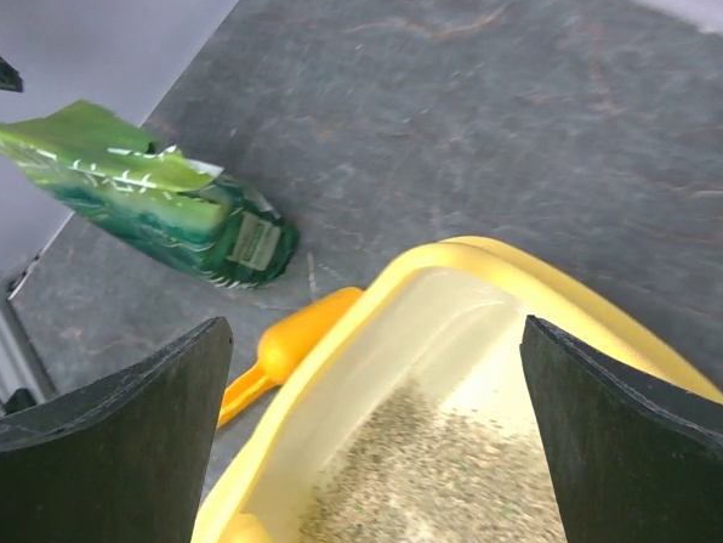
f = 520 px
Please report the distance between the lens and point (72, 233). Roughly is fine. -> Roughly 71 centimeters from the viewpoint.
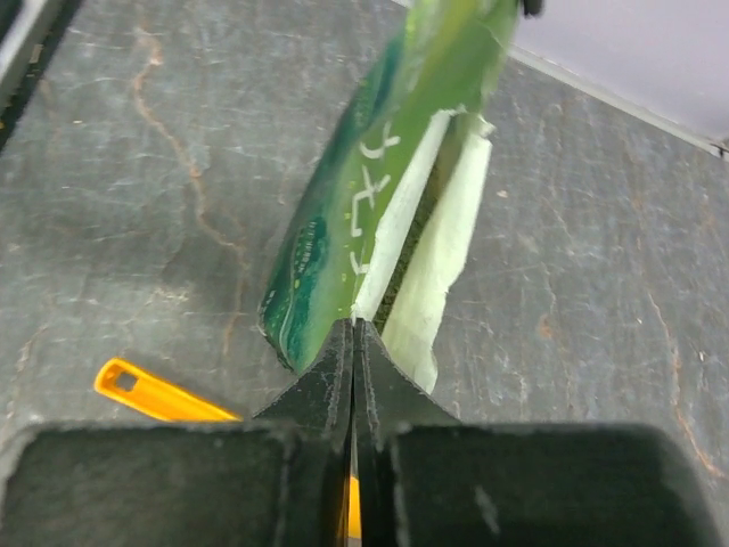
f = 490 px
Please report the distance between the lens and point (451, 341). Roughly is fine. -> Roughly 40 centimeters from the viewpoint.
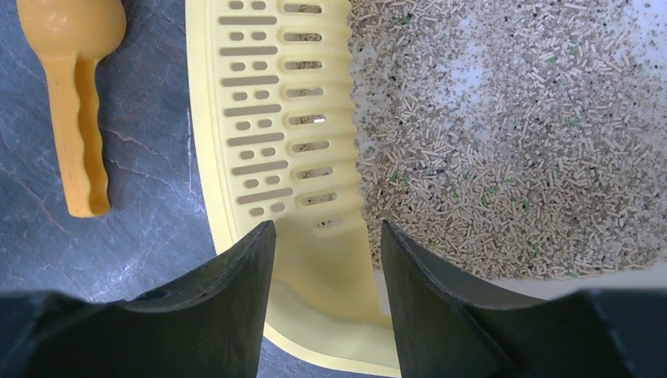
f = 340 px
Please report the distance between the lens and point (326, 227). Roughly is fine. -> Roughly 16 centimeters from the viewpoint.
